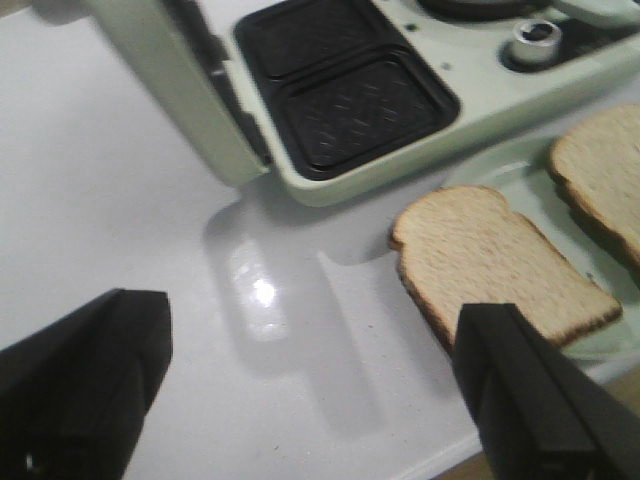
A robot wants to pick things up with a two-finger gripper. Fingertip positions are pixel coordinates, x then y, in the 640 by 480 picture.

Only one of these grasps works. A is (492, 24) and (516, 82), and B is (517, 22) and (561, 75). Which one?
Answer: B

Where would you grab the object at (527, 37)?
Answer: [[493, 46], [574, 50]]

